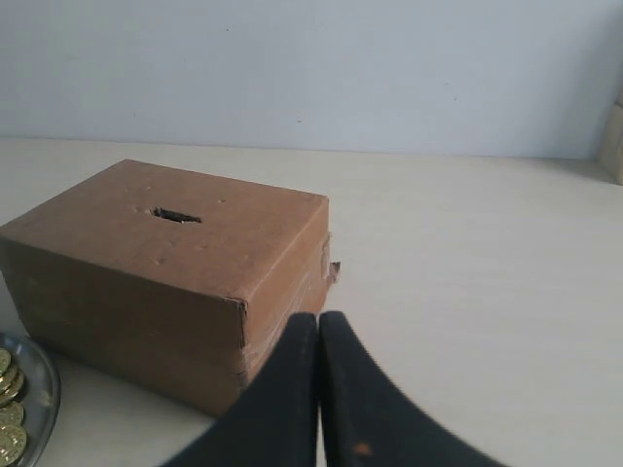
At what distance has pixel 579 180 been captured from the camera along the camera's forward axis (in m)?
0.610

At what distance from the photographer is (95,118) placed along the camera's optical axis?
0.734m

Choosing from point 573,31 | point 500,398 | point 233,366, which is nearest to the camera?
point 233,366

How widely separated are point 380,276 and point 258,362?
0.180m

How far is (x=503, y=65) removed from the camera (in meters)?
0.611

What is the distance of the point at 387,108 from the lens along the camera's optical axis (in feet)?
2.166

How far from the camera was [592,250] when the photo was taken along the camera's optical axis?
479 mm

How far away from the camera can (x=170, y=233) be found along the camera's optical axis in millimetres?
322

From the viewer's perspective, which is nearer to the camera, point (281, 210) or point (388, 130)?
point (281, 210)

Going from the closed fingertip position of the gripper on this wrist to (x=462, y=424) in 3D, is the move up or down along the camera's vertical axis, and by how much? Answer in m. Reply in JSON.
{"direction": "down", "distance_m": 0.102}

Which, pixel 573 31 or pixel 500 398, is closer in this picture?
pixel 500 398

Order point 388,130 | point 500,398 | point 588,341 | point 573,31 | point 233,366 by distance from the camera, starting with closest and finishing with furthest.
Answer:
point 233,366, point 500,398, point 588,341, point 573,31, point 388,130

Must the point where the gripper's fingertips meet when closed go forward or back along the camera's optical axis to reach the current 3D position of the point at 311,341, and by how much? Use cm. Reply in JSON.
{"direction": "back", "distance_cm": 2.1}

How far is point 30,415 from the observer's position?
318 mm

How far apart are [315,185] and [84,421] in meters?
0.372

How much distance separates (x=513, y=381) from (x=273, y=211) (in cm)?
20.9

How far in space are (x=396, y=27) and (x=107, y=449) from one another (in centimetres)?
54.0

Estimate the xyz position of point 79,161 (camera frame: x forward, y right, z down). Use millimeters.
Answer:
(682, -326, -77)

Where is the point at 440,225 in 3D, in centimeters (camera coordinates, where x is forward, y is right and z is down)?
(52.2, 14.2, 1.1)

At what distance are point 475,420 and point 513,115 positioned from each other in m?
0.451

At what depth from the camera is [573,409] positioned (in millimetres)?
323

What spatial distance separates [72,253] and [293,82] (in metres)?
0.431

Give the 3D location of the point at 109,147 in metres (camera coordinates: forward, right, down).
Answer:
(0.726, -0.302, -0.102)

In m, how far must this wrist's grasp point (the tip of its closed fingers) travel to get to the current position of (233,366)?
0.182

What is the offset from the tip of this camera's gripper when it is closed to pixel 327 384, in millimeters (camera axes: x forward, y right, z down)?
(-28, 2, -1)

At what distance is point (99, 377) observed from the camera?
35.1 cm

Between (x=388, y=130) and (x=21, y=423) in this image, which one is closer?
(x=21, y=423)
